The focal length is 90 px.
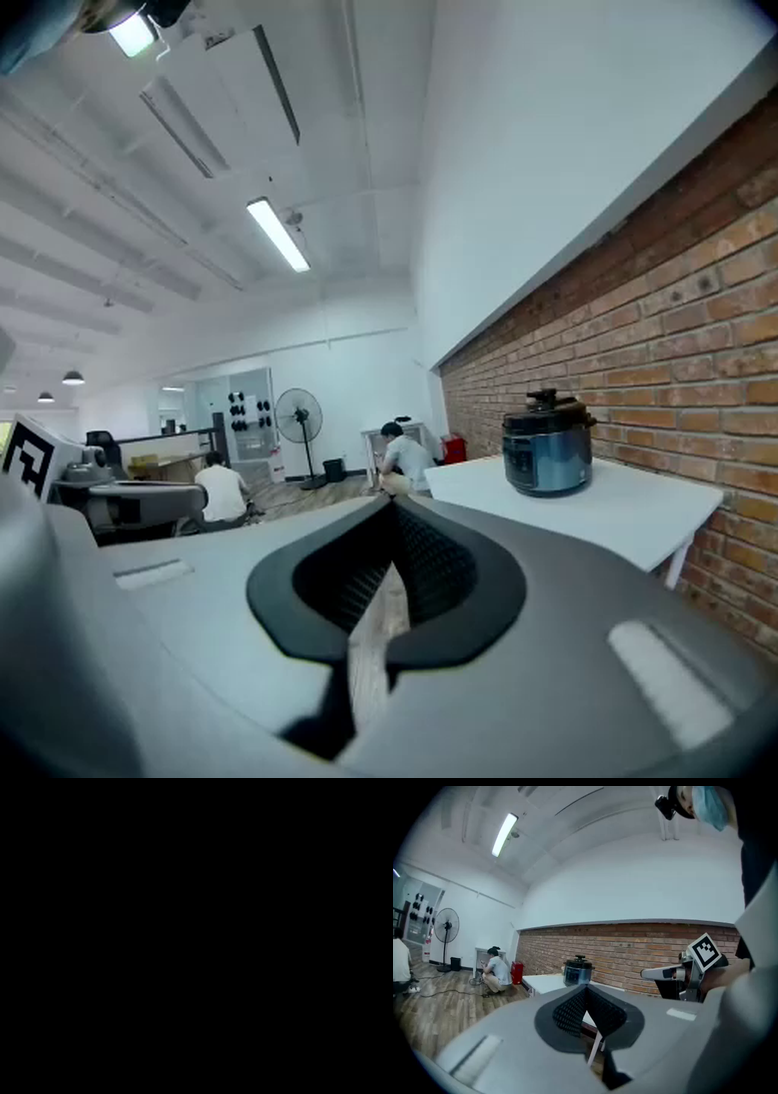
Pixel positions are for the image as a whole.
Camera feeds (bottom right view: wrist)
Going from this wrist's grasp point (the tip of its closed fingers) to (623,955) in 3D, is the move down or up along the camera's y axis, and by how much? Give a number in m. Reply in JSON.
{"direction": "down", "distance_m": 0.107}

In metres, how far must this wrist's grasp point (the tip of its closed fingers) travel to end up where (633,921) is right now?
0.877

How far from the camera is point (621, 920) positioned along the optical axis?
0.858 meters

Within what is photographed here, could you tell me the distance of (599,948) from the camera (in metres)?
1.053

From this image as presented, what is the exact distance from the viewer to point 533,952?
70.86 inches

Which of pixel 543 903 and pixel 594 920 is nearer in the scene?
pixel 594 920

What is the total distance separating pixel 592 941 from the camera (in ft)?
3.662

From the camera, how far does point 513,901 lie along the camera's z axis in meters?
2.341

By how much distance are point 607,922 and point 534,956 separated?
161.2cm

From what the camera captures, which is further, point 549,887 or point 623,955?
point 549,887

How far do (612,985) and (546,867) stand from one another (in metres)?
3.053

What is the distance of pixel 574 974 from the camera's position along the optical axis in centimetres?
69.6

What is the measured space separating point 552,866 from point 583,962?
8.564 ft

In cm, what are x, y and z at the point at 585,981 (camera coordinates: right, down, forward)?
(0.6, 34.8, 72.4)

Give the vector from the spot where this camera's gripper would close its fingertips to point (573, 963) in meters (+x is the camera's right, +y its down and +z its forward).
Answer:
(-0.107, 0.144, 0.622)

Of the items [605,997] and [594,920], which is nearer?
[605,997]

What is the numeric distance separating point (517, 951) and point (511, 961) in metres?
0.399

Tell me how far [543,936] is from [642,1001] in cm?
188.5

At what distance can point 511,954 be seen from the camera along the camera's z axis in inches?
90.65

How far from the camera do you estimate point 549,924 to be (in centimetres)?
145.4

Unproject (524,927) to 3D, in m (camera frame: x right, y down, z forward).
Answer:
(-1.492, -0.306, 2.005)

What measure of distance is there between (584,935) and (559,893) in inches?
37.24

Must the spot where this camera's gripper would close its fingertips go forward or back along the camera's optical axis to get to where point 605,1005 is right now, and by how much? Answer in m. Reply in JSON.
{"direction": "back", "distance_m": 0.036}

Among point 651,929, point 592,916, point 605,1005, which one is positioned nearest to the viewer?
point 605,1005

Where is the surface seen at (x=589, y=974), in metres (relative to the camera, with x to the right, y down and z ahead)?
(0.044, 0.309, 0.775)

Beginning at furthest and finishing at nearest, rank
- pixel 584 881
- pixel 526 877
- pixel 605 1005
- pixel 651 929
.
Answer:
1. pixel 526 877
2. pixel 584 881
3. pixel 651 929
4. pixel 605 1005

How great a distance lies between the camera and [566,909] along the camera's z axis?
1304 mm
